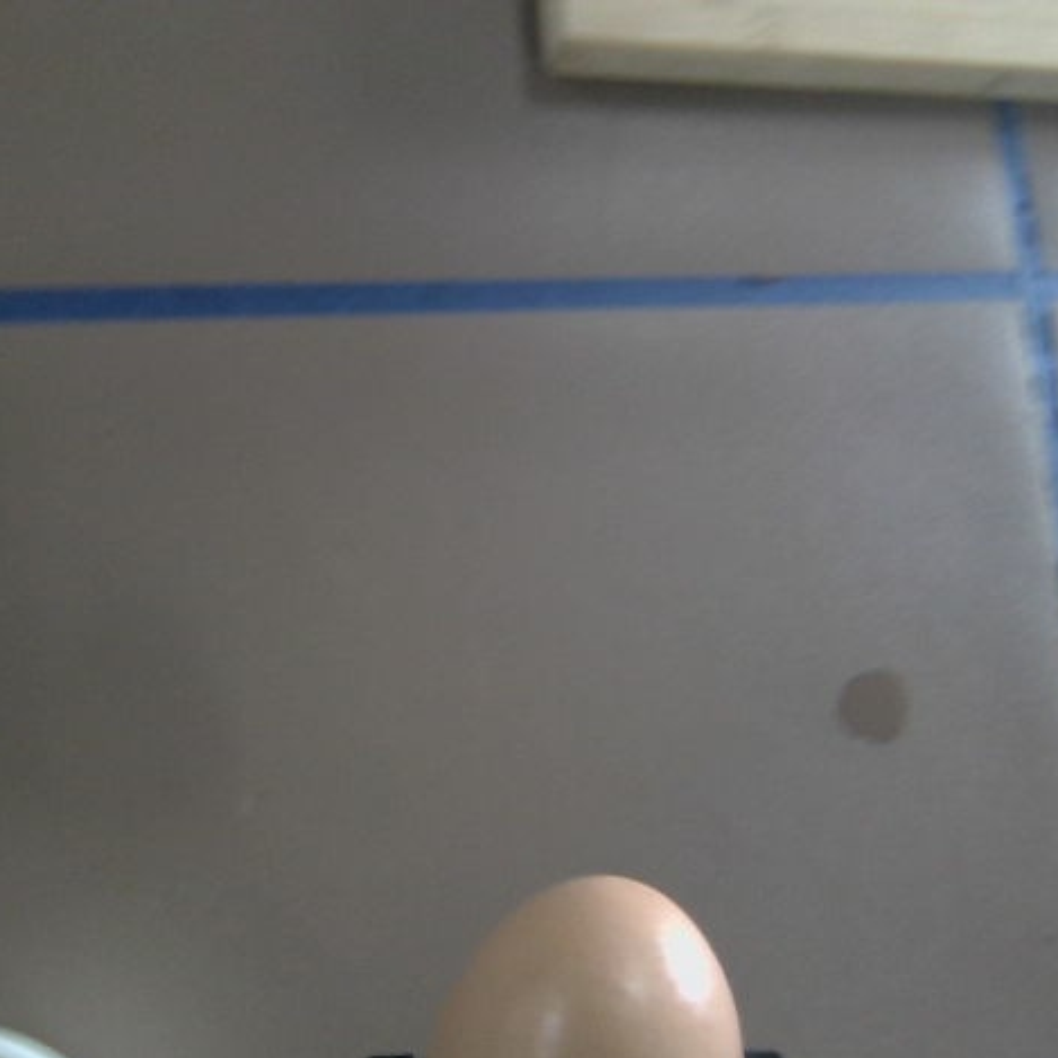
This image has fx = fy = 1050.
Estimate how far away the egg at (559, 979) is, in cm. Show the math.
Real size ≈ 4.0 cm
Edges: (461, 979), (725, 979)
Size in pixels = 725 - 461 = 264 px
Depth = focal length * real size / size in pixels = 1050 * 4.0 / 264 = 15.9 cm
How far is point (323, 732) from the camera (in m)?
0.278
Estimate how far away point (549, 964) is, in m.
0.153
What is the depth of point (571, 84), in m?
0.322
